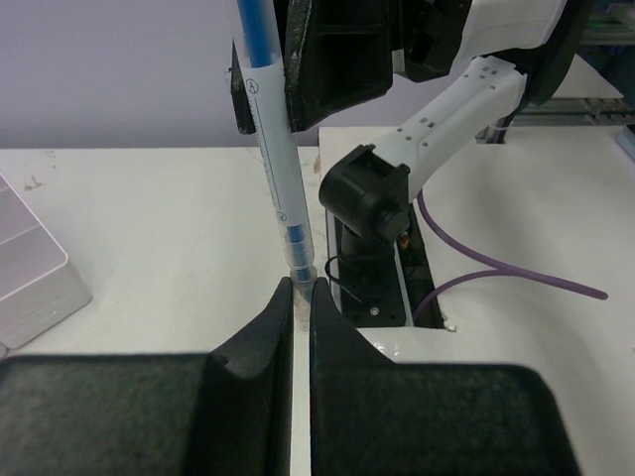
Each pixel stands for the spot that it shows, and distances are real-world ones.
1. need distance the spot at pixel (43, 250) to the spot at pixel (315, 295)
Somewhere around 16.6 inches.
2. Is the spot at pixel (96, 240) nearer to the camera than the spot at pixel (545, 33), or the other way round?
Should be the spot at pixel (545, 33).
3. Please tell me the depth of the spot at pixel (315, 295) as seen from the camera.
4.9 inches.
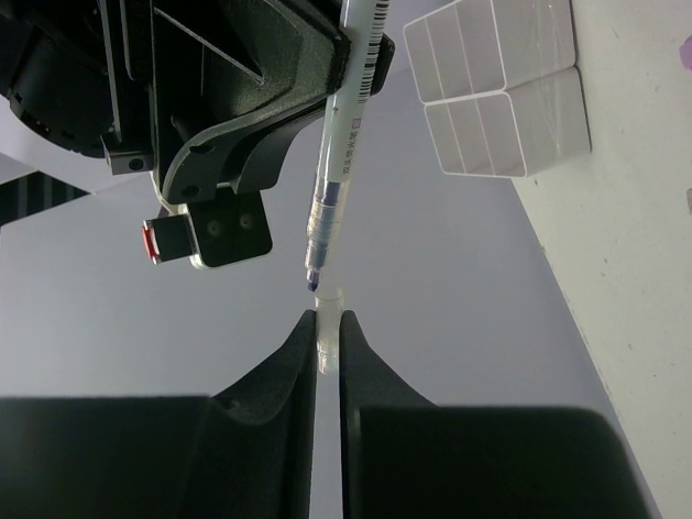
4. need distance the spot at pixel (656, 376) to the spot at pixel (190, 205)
Somewhere around 20.1 inches.
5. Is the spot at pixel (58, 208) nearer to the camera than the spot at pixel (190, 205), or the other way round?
Should be the spot at pixel (190, 205).
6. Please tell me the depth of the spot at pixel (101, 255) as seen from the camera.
39.2 inches.
